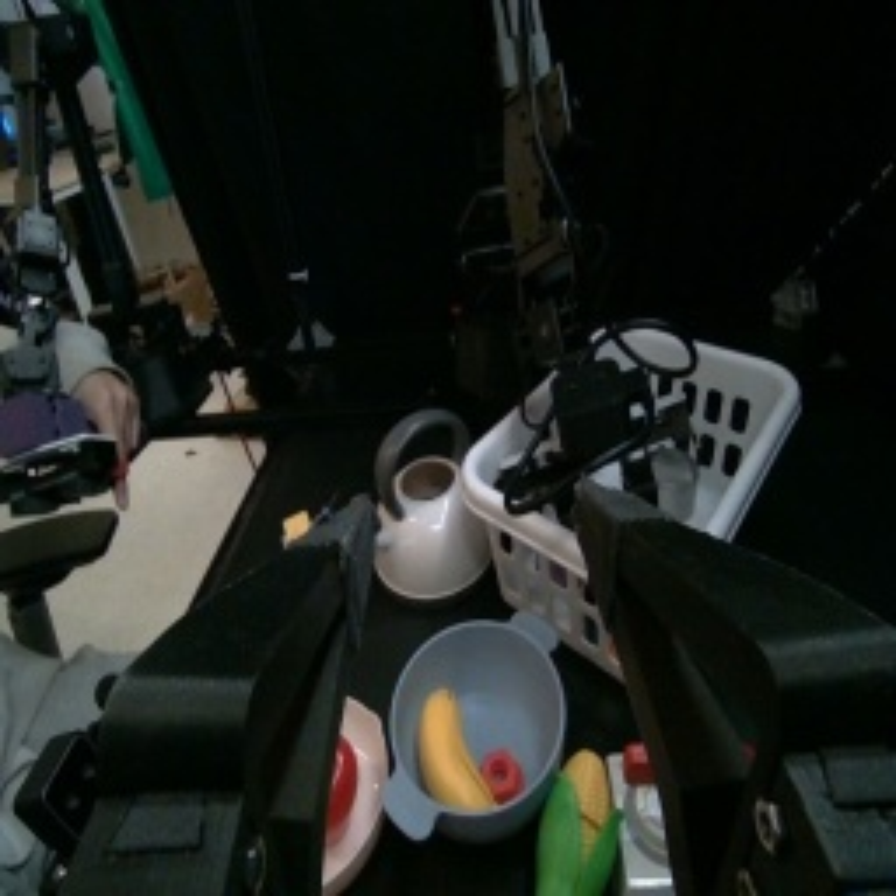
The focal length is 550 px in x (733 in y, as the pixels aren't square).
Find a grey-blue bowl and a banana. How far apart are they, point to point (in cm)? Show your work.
Grey-blue bowl: at (505, 680), depth ≈ 43.1 cm
Banana: at (453, 775), depth ≈ 36.9 cm
Difference in the image plane ≈ 5.1 cm
Depth difference = 43.1 − 36.9 = 6.2 cm
Total distance = √(difference in the image plane² + depth difference²) = √(5.1² + 6.2²) = 8.0 cm
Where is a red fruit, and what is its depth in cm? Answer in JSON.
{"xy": [502, 771], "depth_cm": 39.0}
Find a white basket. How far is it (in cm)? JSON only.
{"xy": [743, 407], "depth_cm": 55.1}
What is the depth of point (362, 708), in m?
0.427
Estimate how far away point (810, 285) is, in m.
0.791
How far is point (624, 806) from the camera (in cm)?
34.1
